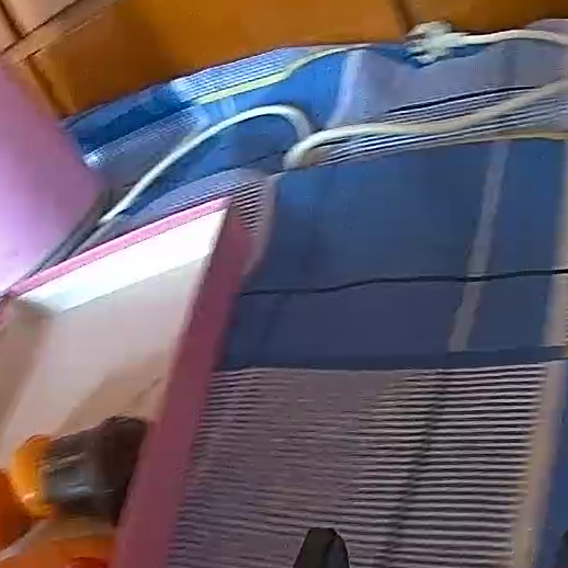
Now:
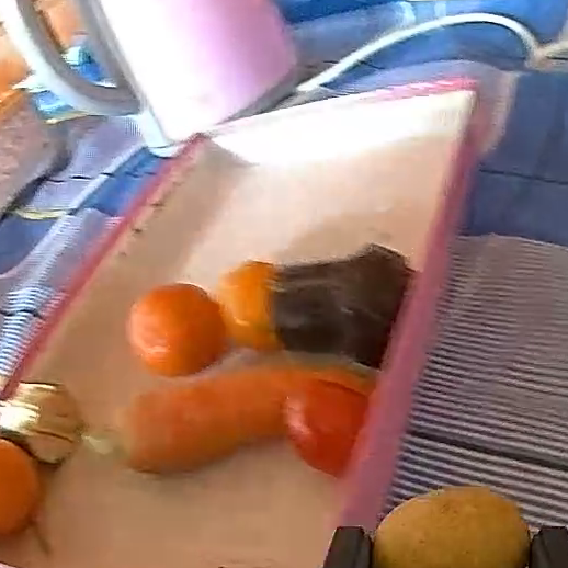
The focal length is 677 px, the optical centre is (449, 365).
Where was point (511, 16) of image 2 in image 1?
[290, 103]
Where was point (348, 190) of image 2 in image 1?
[130, 332]
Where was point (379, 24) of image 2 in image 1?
[174, 134]
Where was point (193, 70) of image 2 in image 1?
out of view
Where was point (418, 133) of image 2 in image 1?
[189, 260]
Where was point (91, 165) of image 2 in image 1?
out of view
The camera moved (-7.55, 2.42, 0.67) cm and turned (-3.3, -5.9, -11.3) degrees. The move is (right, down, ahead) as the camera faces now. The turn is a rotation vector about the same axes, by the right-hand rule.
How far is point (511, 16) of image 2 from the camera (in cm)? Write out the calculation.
Same point in image 1: (290, 103)
Lens distortion: too large to triangulate
Depth by eye: about 47.4 cm
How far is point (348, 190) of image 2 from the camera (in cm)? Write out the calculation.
Same point in image 1: (130, 332)
Lens distortion: too large to triangulate
Depth by eye: about 34.3 cm
